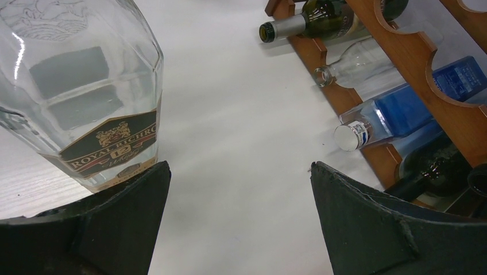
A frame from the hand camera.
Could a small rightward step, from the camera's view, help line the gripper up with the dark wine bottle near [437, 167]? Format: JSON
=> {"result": "yes"}
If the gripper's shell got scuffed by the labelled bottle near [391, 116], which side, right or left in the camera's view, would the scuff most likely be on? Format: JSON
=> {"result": "right"}
